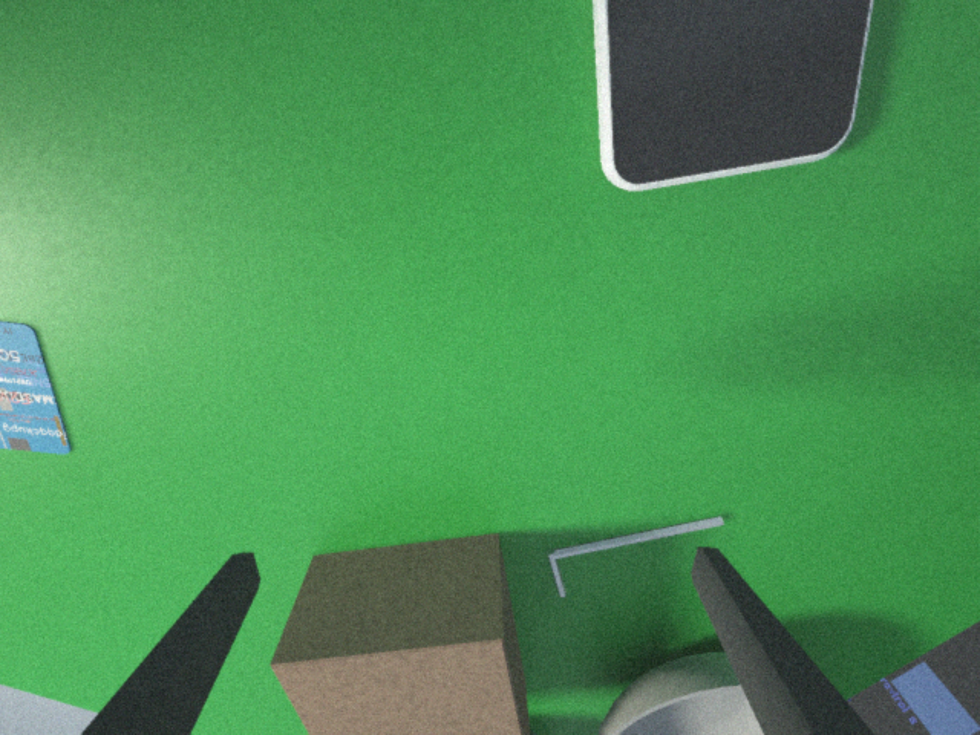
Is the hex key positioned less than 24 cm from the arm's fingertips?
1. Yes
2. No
1. Yes
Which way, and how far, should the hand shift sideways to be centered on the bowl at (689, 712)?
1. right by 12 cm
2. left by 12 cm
1. right by 12 cm
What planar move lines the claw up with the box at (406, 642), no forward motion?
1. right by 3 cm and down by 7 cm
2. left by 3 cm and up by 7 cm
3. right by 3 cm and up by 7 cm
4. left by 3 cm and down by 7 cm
4. left by 3 cm and down by 7 cm
